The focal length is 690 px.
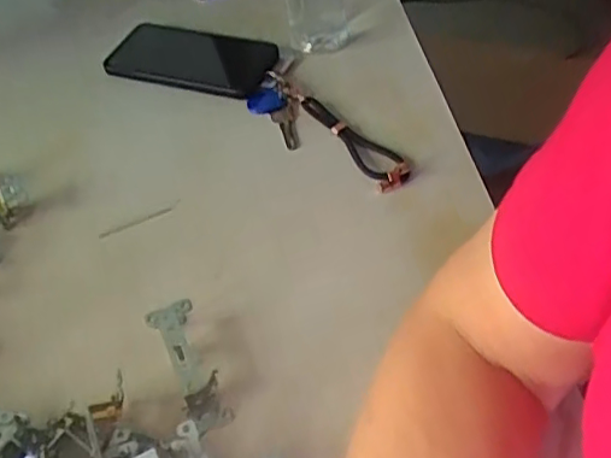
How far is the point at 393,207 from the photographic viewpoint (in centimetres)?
55.8

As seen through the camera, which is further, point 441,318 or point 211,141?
point 211,141

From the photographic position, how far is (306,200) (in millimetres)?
557

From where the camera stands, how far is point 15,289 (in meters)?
0.532

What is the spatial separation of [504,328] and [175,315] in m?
0.240

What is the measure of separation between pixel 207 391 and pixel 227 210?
0.170 metres

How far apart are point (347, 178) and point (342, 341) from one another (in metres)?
0.158

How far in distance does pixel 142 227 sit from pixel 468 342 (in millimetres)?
296

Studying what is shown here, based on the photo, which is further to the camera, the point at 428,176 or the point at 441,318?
the point at 428,176

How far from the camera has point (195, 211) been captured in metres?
0.578

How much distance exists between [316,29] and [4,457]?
1.557ft

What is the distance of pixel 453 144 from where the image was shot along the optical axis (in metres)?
0.578

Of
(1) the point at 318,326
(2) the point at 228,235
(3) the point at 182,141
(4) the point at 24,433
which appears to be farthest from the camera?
(3) the point at 182,141

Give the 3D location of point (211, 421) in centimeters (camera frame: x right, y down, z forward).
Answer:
(-6.0, 12.3, 44.5)

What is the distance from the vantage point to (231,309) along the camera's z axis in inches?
19.62

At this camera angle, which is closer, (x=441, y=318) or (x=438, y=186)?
(x=441, y=318)

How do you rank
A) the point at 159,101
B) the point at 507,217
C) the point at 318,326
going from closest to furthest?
the point at 507,217 → the point at 318,326 → the point at 159,101

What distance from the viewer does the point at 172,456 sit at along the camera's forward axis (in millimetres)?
399

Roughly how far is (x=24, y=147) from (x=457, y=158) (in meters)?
0.540

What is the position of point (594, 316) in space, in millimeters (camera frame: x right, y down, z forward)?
(137, 41, 320)

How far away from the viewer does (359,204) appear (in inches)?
21.94

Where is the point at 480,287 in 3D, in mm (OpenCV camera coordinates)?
(97, 32, 376)

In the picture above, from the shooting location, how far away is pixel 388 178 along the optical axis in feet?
1.833
